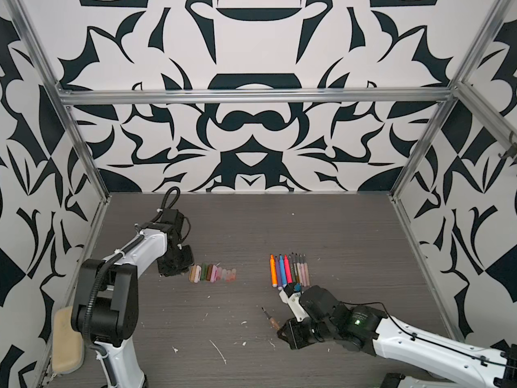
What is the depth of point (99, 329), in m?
0.50
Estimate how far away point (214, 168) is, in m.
1.19
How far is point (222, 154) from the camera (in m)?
1.15
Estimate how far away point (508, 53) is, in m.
0.77
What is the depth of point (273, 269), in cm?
100.1
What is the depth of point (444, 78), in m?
0.93
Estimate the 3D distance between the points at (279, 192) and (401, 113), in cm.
50.4
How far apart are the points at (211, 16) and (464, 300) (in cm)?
106.5
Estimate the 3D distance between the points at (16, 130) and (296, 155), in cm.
86.3
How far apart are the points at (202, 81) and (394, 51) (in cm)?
55.4
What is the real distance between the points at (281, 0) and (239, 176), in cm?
59.0
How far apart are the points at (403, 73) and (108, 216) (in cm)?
112.7
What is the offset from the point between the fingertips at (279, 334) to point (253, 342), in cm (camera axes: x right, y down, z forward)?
-6.4, 4.7, 6.7
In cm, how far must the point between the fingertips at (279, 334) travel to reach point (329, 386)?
18.5
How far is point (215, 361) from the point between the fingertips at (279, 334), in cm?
19.1
